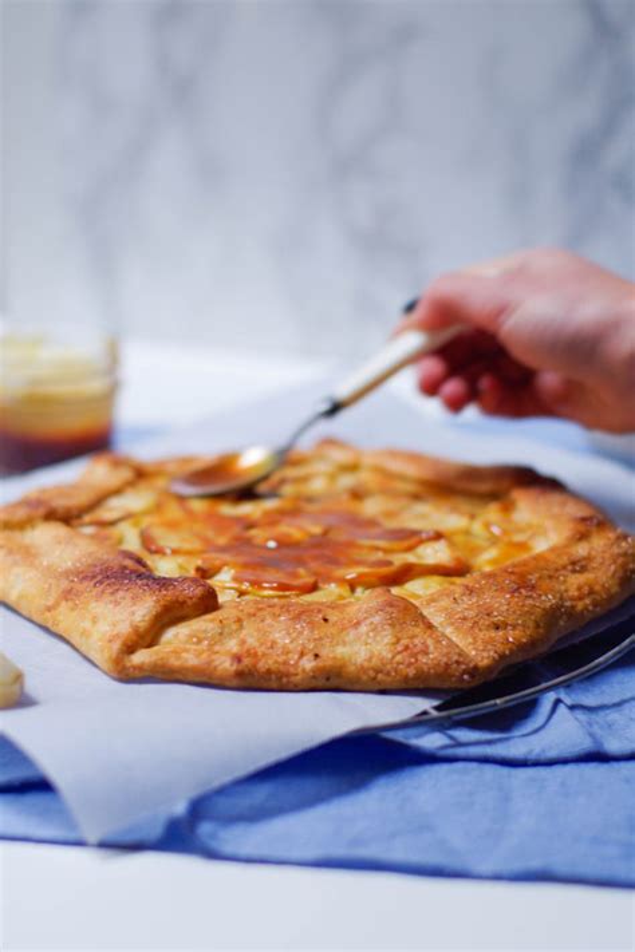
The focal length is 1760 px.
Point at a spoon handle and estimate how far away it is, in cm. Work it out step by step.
Location: (390, 362)
Opposite edges: (331, 401), (460, 324)
Size in pixels = √((460 − 331)² + (401 − 324)²) = 150 px
Real size ≈ 6.2 cm
Distance = focal length × real size ÷ size in pixels = 1760 × 6.2 ÷ 150 = 72.7 cm
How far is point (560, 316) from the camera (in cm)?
68.1
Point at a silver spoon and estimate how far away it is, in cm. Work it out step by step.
Location: (331, 406)
Opposite edges: (178, 494), (460, 326)
Size in pixels = √((460 − 178)² + (494 − 326)²) = 328 px
Real size ≈ 13.6 cm
Distance = focal length × real size ÷ size in pixels = 1760 × 13.6 ÷ 328 = 73.0 cm
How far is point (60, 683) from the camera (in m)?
0.562
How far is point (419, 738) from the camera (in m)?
0.539
